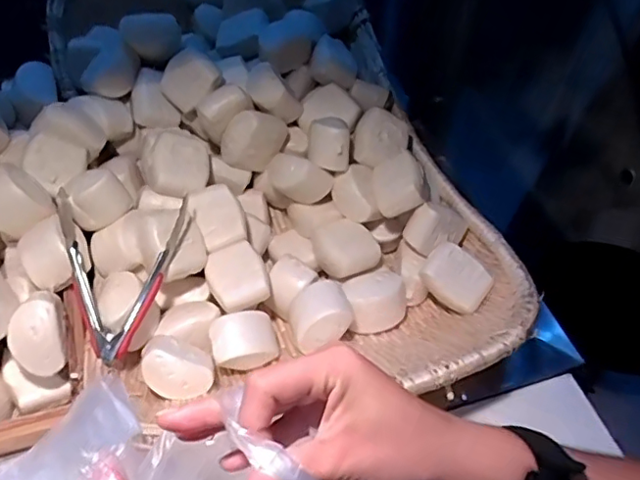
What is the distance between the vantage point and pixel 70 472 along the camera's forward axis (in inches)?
21.45

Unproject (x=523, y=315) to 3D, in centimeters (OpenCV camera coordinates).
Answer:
(22.7, 8.5, 64.1)

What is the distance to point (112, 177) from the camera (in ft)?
2.329

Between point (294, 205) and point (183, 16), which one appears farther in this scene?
point (183, 16)

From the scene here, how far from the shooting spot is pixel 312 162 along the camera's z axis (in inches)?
30.57

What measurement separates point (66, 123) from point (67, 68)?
0.511 feet

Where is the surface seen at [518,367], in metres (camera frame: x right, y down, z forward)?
(0.254, 0.163, 0.734)

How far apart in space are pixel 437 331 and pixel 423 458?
43.4cm

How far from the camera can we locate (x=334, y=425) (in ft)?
0.905

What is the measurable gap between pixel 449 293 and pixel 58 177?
51.7cm

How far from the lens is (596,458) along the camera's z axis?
34.6cm

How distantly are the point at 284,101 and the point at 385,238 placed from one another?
0.241m

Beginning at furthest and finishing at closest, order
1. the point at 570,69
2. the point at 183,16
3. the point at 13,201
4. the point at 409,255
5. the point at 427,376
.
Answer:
1. the point at 183,16
2. the point at 570,69
3. the point at 409,255
4. the point at 13,201
5. the point at 427,376

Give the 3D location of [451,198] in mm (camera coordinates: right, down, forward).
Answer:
(185, -59, 811)

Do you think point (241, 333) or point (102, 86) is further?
point (102, 86)

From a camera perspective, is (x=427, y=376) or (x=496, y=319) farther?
(x=496, y=319)

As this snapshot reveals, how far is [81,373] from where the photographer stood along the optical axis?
632 millimetres

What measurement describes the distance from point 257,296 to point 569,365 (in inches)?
15.72

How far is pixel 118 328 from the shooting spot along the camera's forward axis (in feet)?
2.123

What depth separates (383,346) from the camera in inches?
27.69

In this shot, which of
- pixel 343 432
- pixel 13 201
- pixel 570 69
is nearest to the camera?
pixel 343 432

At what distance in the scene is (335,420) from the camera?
27.6 centimetres

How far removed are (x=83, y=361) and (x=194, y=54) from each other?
0.433 m
